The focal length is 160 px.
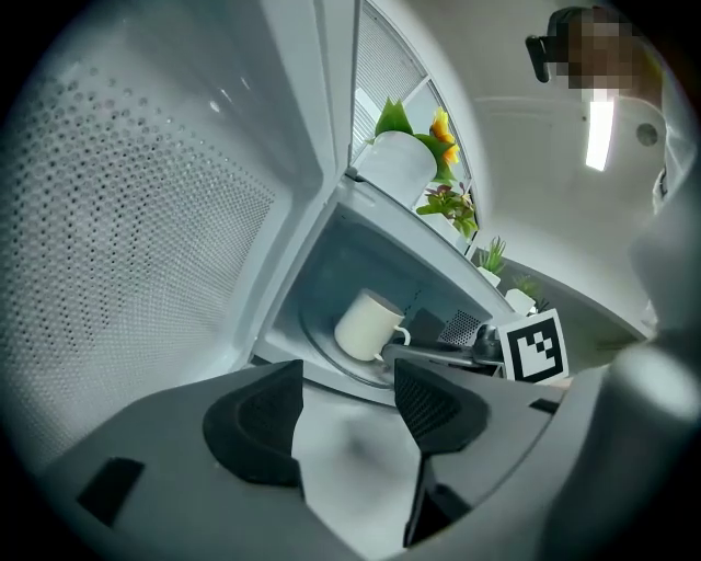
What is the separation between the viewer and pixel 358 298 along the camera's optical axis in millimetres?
248

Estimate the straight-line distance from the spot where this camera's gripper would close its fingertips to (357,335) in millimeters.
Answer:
124

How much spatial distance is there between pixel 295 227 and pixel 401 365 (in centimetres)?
11.1

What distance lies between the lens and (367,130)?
680 millimetres

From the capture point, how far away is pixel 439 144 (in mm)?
173

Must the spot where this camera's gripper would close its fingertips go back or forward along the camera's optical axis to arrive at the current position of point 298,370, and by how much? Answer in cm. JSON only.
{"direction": "back", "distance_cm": 2.6}

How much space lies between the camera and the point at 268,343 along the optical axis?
0.175 metres

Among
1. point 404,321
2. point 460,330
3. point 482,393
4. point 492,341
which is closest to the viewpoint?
point 482,393

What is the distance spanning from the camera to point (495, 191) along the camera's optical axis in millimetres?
1734

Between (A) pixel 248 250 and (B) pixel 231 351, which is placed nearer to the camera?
(A) pixel 248 250

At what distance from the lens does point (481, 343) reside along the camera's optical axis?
5.85 inches

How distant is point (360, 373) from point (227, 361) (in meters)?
0.163

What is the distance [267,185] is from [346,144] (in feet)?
0.212

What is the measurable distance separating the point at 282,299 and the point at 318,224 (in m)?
0.088

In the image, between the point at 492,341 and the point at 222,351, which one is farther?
the point at 492,341

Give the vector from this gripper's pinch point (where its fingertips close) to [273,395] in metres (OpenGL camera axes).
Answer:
(-0.042, 0.003, 0.050)

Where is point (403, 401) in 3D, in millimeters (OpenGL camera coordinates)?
(29, -67, -77)

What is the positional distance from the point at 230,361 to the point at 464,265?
0.271m

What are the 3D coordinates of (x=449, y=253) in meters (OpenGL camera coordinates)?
(0.117, 0.032, -0.179)

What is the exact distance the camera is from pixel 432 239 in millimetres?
173

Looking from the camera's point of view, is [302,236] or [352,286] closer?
[302,236]

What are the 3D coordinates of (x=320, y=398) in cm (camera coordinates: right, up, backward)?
(-4.1, -15.8, -19.2)

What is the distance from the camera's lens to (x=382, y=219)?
16.3 cm

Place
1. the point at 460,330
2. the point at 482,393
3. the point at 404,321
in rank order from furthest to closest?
1. the point at 404,321
2. the point at 460,330
3. the point at 482,393

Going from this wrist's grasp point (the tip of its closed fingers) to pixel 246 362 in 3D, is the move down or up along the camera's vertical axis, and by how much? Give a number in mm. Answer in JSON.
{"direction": "down", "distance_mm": 46}

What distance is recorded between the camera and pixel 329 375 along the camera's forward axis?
19.3 cm

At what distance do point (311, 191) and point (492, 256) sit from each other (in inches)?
14.37
